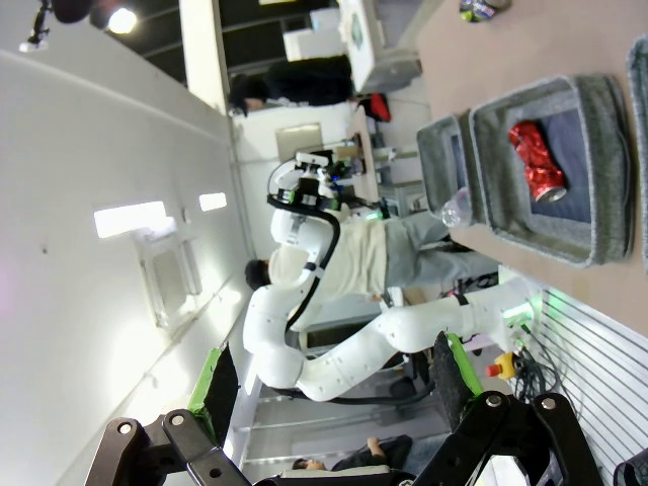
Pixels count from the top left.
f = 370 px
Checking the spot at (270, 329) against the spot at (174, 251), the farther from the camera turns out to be the spot at (174, 251).
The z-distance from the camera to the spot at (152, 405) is 223 centimetres.
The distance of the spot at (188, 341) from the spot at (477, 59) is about 308 centimetres.
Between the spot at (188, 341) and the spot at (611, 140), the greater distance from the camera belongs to the spot at (188, 341).
